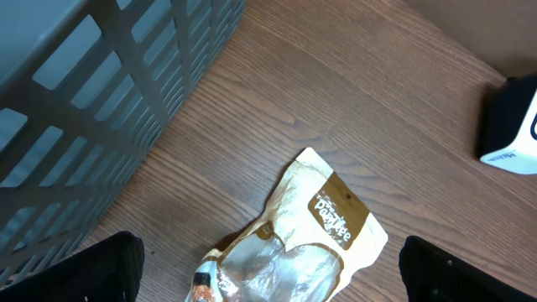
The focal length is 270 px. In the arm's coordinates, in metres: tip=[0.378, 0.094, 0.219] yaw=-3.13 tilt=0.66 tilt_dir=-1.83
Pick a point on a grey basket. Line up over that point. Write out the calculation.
Grey basket: pixel (105, 63)
Where the gripper would land: (228, 214)
Gap right in the image ≈ -0.063 m
Gap up in the image ≈ 0.070 m
Image right, in the arm's axes = (cos(yaw), sin(yaw)) = (cos(-3.13), sin(-3.13)) = (-1.000, -0.012)
Image up, in the arm's axes = (-sin(yaw), cos(yaw)) = (0.012, -1.000)
Move = gap right × image right + gap up × image up = -0.063 × (-1.000, -0.012) + 0.070 × (0.012, -1.000) = (0.064, -0.069) m
Goal = tip + move = (0.378, 0.094) + (0.064, -0.069) = (0.442, 0.025) m
Distance to move = √(0.064² + (-0.069)²) = 0.094 m
Lined up already (within 0.02 m)? 0.094 ≥ 0.02, so no
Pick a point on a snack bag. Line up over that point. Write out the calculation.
Snack bag: pixel (315, 238)
Where the gripper would land: (228, 214)
Gap right in the image ≈ 0.093 m
Gap up in the image ≈ -0.024 m
Image right, in the arm's axes = (cos(yaw), sin(yaw)) = (cos(-3.13), sin(-3.13)) = (-1.000, -0.012)
Image up, in the arm's axes = (-sin(yaw), cos(yaw)) = (0.012, -1.000)
Move = gap right × image right + gap up × image up = 0.093 × (-1.000, -0.012) + (-0.024) × (0.012, -1.000) = (-0.093, 0.023) m
Goal = tip + move = (0.378, 0.094) + (-0.093, 0.023) = (0.285, 0.117) m
Distance to move = √((-0.093)² + 0.023²) = 0.096 m
Lined up already (within 0.02 m)? 0.096 ≥ 0.02, so no
